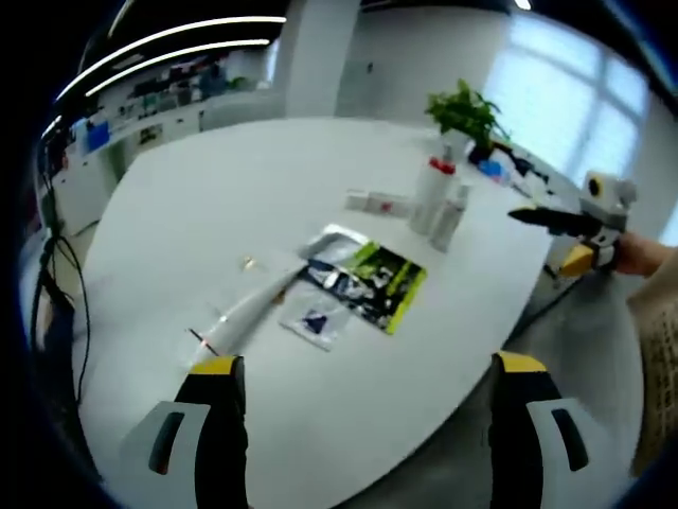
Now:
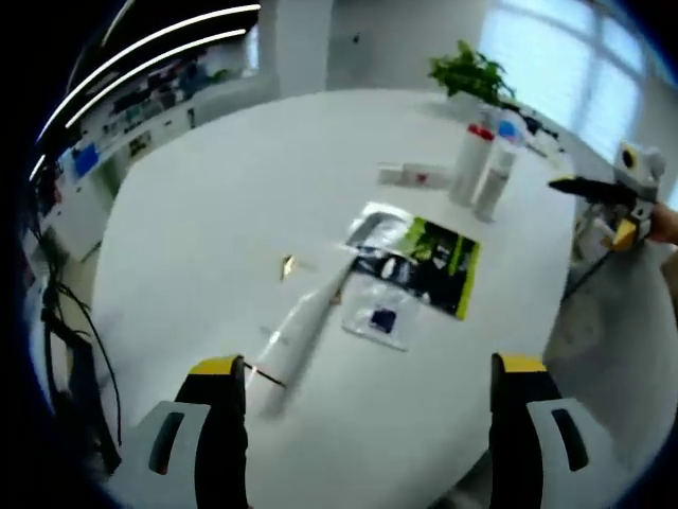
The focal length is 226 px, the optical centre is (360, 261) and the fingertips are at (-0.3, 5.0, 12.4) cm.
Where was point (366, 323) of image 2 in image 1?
[299, 323]
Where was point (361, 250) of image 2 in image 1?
[311, 262]
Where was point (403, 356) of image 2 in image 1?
[326, 356]
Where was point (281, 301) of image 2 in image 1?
[232, 292]
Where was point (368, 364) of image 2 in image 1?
[295, 356]
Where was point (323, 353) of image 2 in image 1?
[258, 341]
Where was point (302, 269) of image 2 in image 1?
[257, 269]
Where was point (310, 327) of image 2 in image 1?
[251, 316]
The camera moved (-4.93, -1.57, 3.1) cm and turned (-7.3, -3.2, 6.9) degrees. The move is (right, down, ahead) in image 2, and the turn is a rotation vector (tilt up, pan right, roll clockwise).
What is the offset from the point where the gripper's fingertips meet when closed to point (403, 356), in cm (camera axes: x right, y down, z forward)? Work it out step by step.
Same point in image 1: (326, 356)
Lens distortion: too large to triangulate
Estimated depth ≈ 18.4 cm
Right of the camera ≈ 3.8 cm
Down from the camera ≈ 8.4 cm
From the fingertips = (right, down, depth) - fingertips = (3.8, 8.4, 18.4) - (-0.3, 5.0, 12.4) = (4.1, 3.4, 6.0) cm
Between the fingers? no
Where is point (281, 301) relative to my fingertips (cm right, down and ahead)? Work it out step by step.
Same point in image 1: (232, 292)
Lens distortion: too large to triangulate
Estimated depth ≈ 18.8 cm
Right of the camera ≈ -7.0 cm
Down from the camera ≈ 3.6 cm
From the fingertips = (right, down, depth) - fingertips = (-7.0, 3.6, 18.8) - (-0.3, 5.0, 12.4) = (-6.7, -1.4, 6.4) cm
Between the fingers? no
